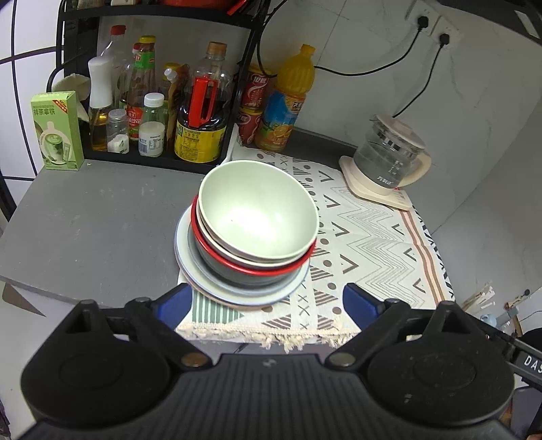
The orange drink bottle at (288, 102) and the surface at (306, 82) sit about 5.9 cm from each other.
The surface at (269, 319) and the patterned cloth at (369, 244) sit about 28.4 cm from each other.
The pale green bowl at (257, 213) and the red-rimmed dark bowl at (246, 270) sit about 12.2 cm from each other.
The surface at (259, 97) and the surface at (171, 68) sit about 21.3 cm from each other.
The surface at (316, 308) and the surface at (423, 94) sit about 65.8 cm from each other.
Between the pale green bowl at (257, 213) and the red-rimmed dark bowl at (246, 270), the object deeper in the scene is the pale green bowl.
